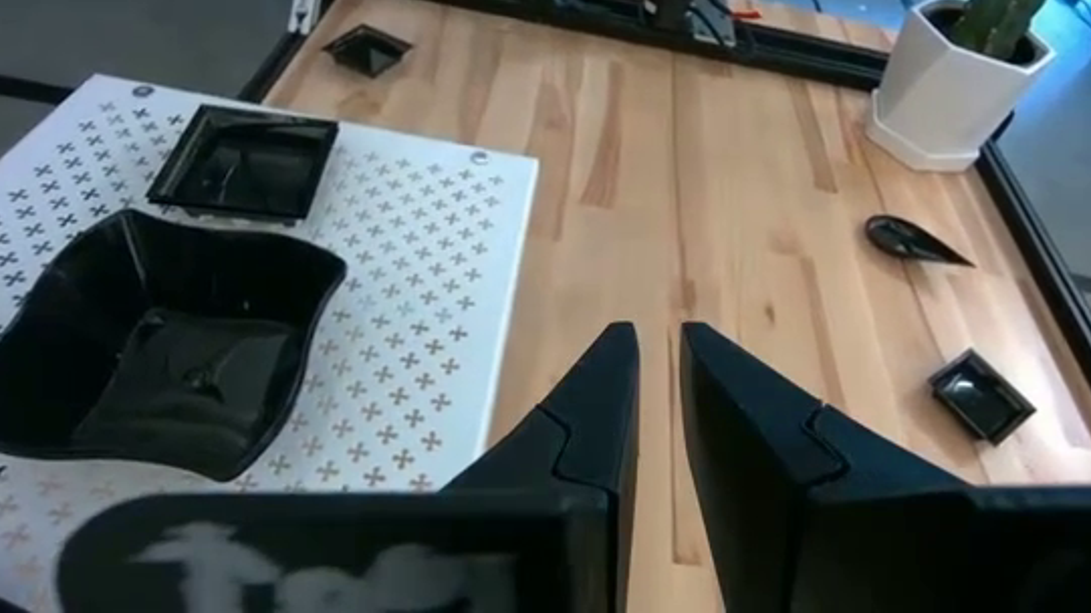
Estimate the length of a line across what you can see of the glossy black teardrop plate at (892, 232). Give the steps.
Physical size: about 9.5 cm
Opposite edges: (865, 224), (968, 265)
Size in pixels = sqrt((968 - 865)^2 + (265 - 224)^2) = 111 px
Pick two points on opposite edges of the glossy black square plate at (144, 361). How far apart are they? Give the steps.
Physical size: about 8.1 cm
Opposite edges: (134, 458), (173, 223)
Size in pixels = sqrt((173 - 134)^2 + (458 - 223)^2) = 238 px
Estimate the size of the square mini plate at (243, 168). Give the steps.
Physical size: about 6.4 cm
Opposite edges: (169, 155), (319, 175)
Size in pixels = sqrt((319 - 169)^2 + (175 - 155)^2) = 151 px
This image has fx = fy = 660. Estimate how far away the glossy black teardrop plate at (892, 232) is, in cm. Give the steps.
Distance from the camera = focal length * physical size / size in pixels = 660 * 9.5 / 111 = 56.5 cm
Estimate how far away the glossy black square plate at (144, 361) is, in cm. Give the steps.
Distance from the camera = focal length * physical size / size in pixels = 660 * 8.1 / 238 = 22.5 cm
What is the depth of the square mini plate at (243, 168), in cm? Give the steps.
Distance from the camera = focal length * physical size / size in pixels = 660 * 6.4 / 151 = 28.0 cm
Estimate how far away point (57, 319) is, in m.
0.21
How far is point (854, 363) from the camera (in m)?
0.51
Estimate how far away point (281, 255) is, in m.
0.24
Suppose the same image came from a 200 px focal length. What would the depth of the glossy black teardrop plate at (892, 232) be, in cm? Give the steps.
Distance from the camera = focal length * physical size / size in pixels = 200 * 9.5 / 111 = 17.1 cm
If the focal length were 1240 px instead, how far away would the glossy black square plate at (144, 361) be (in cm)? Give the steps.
Distance from the camera = focal length * physical size / size in pixels = 1240 * 8.1 / 238 = 42.2 cm
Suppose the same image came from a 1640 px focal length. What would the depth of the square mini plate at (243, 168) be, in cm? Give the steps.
Distance from the camera = focal length * physical size / size in pixels = 1640 * 6.4 / 151 = 69.5 cm
